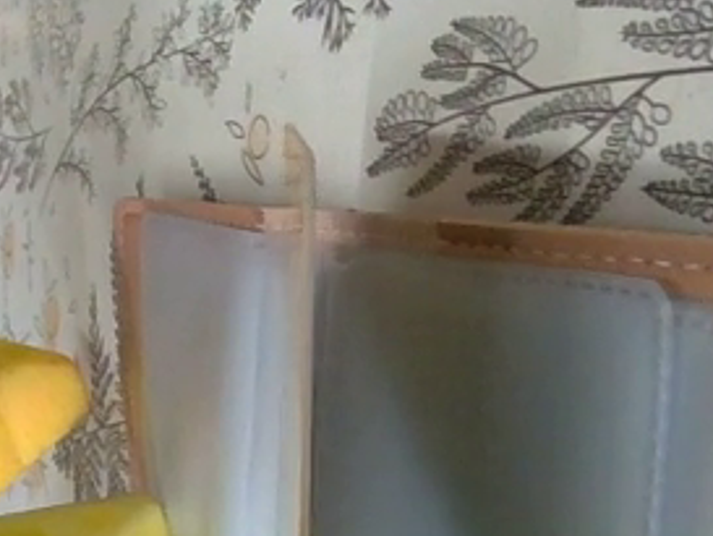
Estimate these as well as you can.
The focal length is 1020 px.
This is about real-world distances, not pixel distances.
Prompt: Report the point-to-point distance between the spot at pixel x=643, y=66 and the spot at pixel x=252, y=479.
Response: about 8 centimetres

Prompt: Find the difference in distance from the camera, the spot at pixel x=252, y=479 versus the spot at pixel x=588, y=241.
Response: about 5 centimetres

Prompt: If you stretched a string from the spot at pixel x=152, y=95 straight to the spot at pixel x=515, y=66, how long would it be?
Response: about 11 centimetres

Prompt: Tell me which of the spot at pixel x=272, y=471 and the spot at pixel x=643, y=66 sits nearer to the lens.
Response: the spot at pixel x=643, y=66

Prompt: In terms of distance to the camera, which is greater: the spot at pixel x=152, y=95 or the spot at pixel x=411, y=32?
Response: the spot at pixel x=152, y=95

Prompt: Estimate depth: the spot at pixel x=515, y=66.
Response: about 11 centimetres

